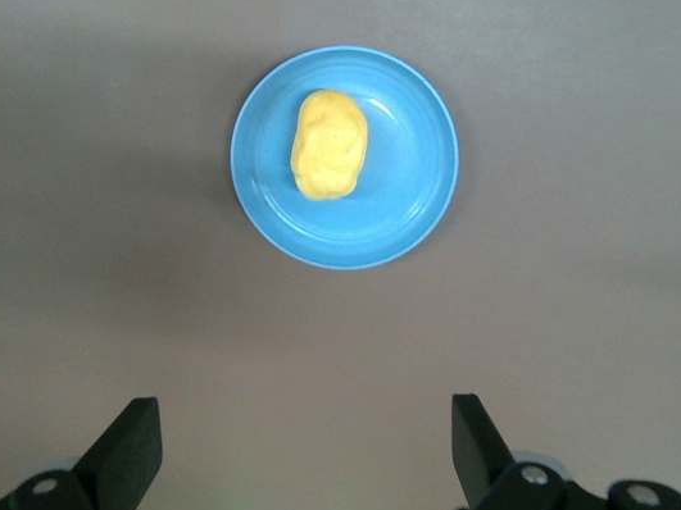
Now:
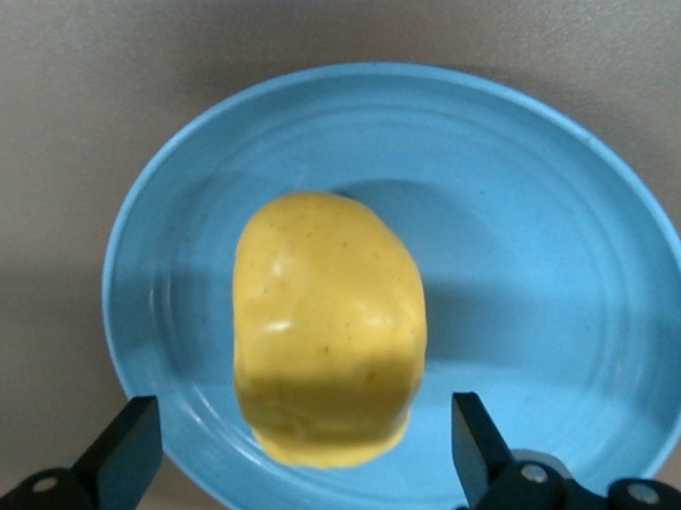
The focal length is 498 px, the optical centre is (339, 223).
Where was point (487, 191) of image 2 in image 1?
[396, 96]
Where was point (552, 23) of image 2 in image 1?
[422, 37]
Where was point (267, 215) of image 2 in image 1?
[316, 93]
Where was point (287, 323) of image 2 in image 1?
[323, 128]
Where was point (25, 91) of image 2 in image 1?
[211, 34]
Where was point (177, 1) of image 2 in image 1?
[288, 9]
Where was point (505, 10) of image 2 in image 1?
[407, 31]
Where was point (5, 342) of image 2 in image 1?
[161, 157]
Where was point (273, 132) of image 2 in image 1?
[320, 63]
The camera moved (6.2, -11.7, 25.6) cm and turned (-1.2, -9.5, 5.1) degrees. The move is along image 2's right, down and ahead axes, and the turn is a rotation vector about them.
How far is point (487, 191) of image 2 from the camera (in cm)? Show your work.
Same point in image 1: (396, 96)
Lens distortion: small
Corrected for the turn = (396, 96) rotated by (1.2, 9.5, -5.1) degrees = (470, 72)
Parallax in y = 72 - 191 = -119 px
Pixels from centre = 72 - 223 = -151 px
Depth = (focal length * move down - pixels from centre * move ahead) / parallax = (498 * (-11.7) - (-151) * 25.6) / (-119) = (-5826.6 - (-3865.6)) / (-119) = -1961 / (-119) = 16.5 cm
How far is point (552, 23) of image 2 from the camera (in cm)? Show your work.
Same point in image 1: (422, 37)
Lens distortion: small
Corrected for the turn = (422, 37) rotated by (1.2, 9.5, -5.1) degrees = (493, 6)
Parallax in x = 493 - 552 = -59 px
Pixels from centre = 493 - 339 = 154 px
Depth = (focal length * move right - pixels from centre * move ahead) / parallax = (498 * 6.2 - 154 * 25.6) / (-59) = (3087.6 - 3942.4) / (-59) = -854.8 / (-59) = 14.5 cm
